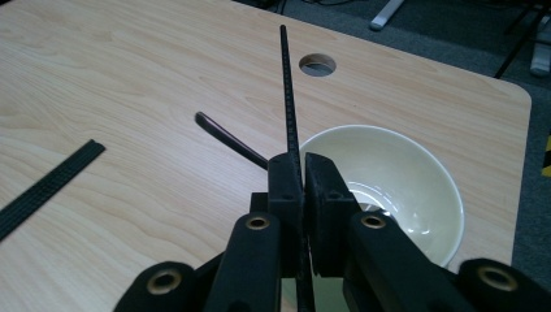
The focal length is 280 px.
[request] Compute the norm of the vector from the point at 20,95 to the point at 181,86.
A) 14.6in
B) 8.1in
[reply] B)
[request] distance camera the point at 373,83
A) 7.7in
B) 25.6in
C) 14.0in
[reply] C)
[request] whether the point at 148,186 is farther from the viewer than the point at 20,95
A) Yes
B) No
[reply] B)
